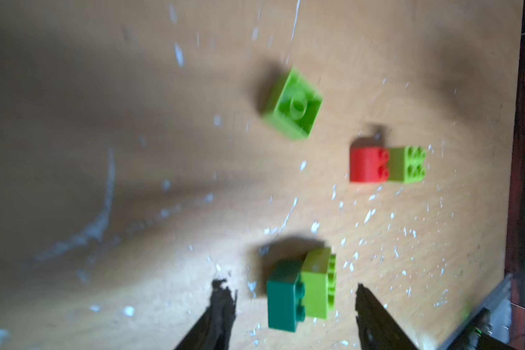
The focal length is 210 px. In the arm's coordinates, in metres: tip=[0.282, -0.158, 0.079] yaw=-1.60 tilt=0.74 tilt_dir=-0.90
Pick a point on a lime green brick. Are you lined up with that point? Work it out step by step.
Lime green brick: pixel (318, 273)
Going straight down, the gripper lands at: (236, 251)
Gap right in the picture ~ 0.047 m
Gap up in the picture ~ -0.014 m
Picture right, in the arm's axes = (cos(yaw), sin(yaw)) = (cos(-1.60), sin(-1.60)) = (-0.029, -1.000)
Picture up, in the arm's axes = (-sin(yaw), cos(yaw)) = (1.000, -0.029)
Move = gap right * picture right + gap up * picture up = 0.047 * (-0.029, -1.000) + (-0.014) * (1.000, -0.029) = (-0.015, -0.047) m
New position = tip + move = (0.282, -0.158) + (-0.015, -0.047) = (0.267, -0.205) m
Length of the move = sqrt((-0.015)**2 + (-0.047)**2) = 0.049 m
Lined up (within 0.02 m)? 0.049 >= 0.02, so no
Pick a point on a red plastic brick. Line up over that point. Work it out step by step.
Red plastic brick: pixel (368, 158)
Going straight down, the gripper lands at: (236, 251)
Gap right in the picture ~ 0.120 m
Gap up in the picture ~ 0.066 m
Picture right, in the arm's axes = (cos(yaw), sin(yaw)) = (cos(-1.60), sin(-1.60)) = (-0.029, -1.000)
Picture up, in the arm's axes = (-sin(yaw), cos(yaw)) = (1.000, -0.029)
Move = gap right * picture right + gap up * picture up = 0.120 * (-0.029, -1.000) + 0.066 * (1.000, -0.029) = (0.063, -0.122) m
New position = tip + move = (0.282, -0.158) + (0.063, -0.122) = (0.345, -0.280) m
Length of the move = sqrt(0.063**2 + (-0.122)**2) = 0.137 m
Lined up to begin with (within 0.02 m)? 0.137 >= 0.02, so no
